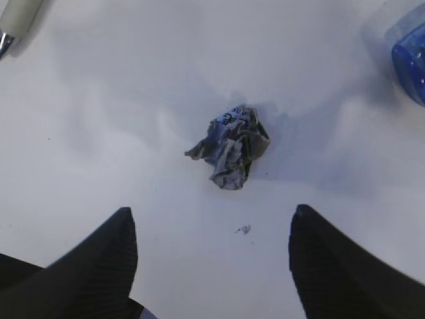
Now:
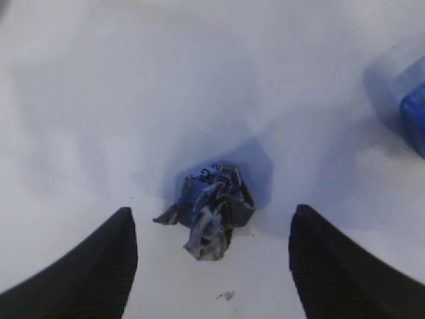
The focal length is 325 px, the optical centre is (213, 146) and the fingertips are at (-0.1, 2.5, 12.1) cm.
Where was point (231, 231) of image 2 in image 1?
[249, 165]
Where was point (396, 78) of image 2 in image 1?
[389, 31]
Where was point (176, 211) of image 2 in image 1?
[204, 146]
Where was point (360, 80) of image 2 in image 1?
[358, 34]
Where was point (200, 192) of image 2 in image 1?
[223, 130]
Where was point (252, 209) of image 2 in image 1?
[268, 141]
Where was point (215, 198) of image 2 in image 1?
[236, 132]
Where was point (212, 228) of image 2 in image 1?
[235, 153]
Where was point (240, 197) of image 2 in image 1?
[257, 132]
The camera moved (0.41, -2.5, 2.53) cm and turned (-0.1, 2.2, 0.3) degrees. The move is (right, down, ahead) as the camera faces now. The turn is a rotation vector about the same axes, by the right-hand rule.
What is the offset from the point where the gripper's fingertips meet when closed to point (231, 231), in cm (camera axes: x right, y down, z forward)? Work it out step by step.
In image 1: (249, 165)
Lens distortion: small
Corrected for the turn = (249, 165) rotated by (0.1, -2.2, -0.3) degrees = (237, 164)
Parallax in y = 164 - 231 = -67 px
Pixels from centre = 164 - 146 = 18 px
Depth = (focal length * move down - pixels from centre * move ahead) / parallax = (325 * (-2.5) - 18 * 2.53) / (-67) = (-812.5 - 45.54) / (-67) = -858.04 / (-67) = 12.8 cm
Right of the camera = (x - centre x) * depth / focal length = (231 - 213) * 12.8 / 325 = 0.7 cm
Down from the camera = (y - centre y) * depth / focal length = (231 - 146) * 12.8 / 325 = 3.3 cm
From the fingertips = (right, down, depth) - fingertips = (0.7, 3.3, 12.8) - (-0.1, 2.5, 12.1) = (0.8, 0.8, 0.7) cm
Between the fingers? yes
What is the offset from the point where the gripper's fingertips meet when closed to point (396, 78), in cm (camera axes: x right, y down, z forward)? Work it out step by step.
In image 1: (389, 31)
Lens distortion: small
Corrected for the turn = (389, 31) rotated by (0.1, -2.2, -0.3) degrees = (373, 32)
Parallax in y = 32 - 78 = -46 px
Pixels from centre = 32 - 146 = -114 px
Depth = (focal length * move down - pixels from centre * move ahead) / parallax = (325 * (-2.5) - (-114) * 2.53) / (-46) = (-812.5 - (-288.42)) / (-46) = -524.08 / (-46) = 11.4 cm
Right of the camera = (x - centre x) * depth / focal length = (396 - 213) * 11.4 / 325 = 6.4 cm
Down from the camera = (y - centre y) * depth / focal length = (78 - 146) * 11.4 / 325 = -2.4 cm
From the fingertips = (right, down, depth) - fingertips = (6.4, -2.4, 11.4) - (-0.1, 2.5, 12.1) = (6.5, -4.9, -0.7) cm
Between the fingers? no
